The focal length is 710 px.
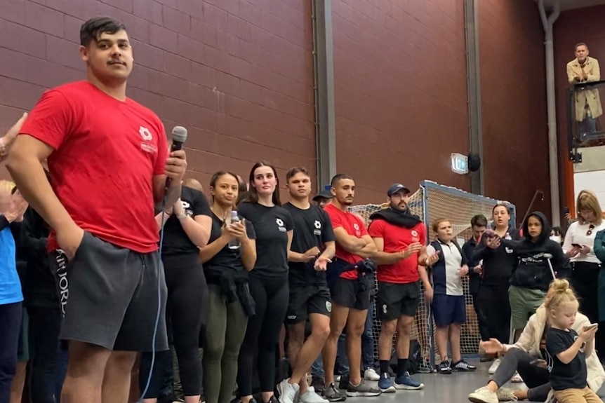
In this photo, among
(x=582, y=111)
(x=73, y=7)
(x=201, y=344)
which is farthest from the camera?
(x=582, y=111)

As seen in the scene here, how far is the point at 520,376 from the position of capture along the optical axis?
4840 millimetres

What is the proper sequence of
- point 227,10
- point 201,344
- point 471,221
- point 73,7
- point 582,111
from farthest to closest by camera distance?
point 582,111, point 471,221, point 227,10, point 73,7, point 201,344

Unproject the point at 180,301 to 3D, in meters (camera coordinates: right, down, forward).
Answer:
(-0.58, 0.48, 3.38)

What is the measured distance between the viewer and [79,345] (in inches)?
72.7

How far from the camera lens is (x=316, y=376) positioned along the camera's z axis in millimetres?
5215

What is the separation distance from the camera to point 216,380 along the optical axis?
372 cm

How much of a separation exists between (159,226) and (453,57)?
838 cm

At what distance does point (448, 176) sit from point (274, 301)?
5.99 m

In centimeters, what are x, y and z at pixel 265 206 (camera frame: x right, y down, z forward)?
(-22, 3, 432)

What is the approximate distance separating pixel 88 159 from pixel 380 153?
630 cm

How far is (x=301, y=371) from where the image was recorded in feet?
14.5

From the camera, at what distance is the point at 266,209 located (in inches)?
169

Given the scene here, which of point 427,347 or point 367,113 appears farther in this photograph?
point 367,113

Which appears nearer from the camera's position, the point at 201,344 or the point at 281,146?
the point at 201,344

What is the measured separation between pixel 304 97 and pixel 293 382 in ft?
10.8

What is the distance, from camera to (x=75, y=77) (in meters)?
4.58

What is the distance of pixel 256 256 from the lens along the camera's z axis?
414 centimetres

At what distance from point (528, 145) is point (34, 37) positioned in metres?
9.72

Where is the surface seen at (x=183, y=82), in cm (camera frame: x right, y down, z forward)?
(-91, -92, 543)

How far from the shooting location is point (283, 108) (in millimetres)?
6547

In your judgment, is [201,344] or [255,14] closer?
[201,344]

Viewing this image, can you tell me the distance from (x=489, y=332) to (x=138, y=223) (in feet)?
16.3
